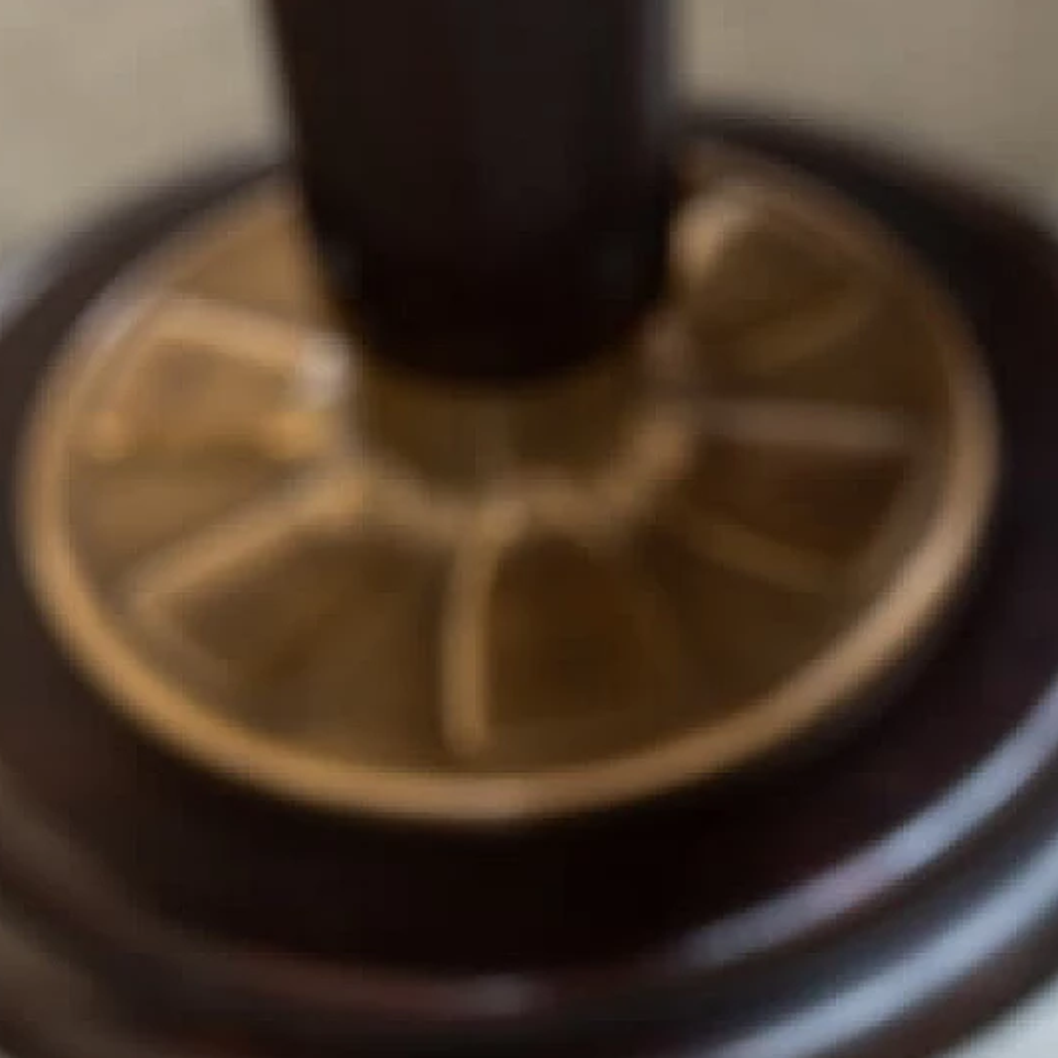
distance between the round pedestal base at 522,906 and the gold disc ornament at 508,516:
12cm.
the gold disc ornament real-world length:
27cm.
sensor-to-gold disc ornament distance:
161cm.
